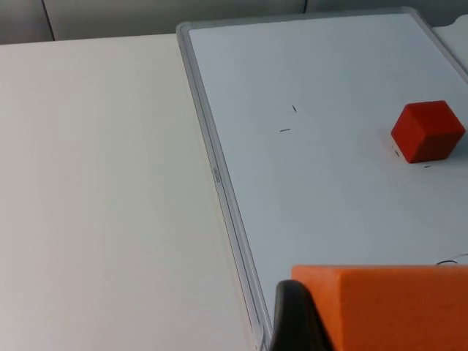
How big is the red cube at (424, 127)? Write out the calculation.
Physical size ≈ 7.9 cm
Opposite edges: (408, 103), (445, 158)
Apparent size = √((445 − 408)² + (158 − 103)²) = 66 px
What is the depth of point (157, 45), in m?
0.64
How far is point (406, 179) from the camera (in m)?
0.51
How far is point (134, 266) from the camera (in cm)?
43.1
